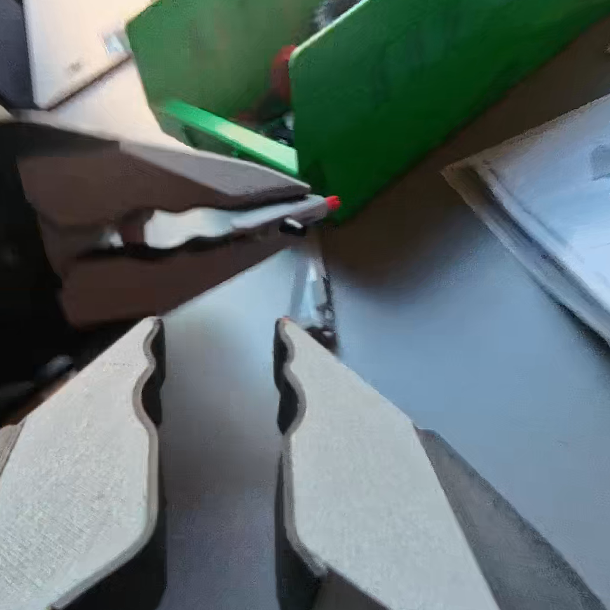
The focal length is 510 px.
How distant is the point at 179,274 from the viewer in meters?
0.185

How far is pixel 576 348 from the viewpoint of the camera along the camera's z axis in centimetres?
21.9

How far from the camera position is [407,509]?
78mm

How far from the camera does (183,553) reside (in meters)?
0.202

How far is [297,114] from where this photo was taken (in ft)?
0.822

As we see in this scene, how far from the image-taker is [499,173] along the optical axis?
0.294 metres

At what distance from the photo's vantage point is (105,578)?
5.9 centimetres

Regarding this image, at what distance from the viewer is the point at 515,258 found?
0.852ft

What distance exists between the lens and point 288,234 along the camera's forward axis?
18.2cm
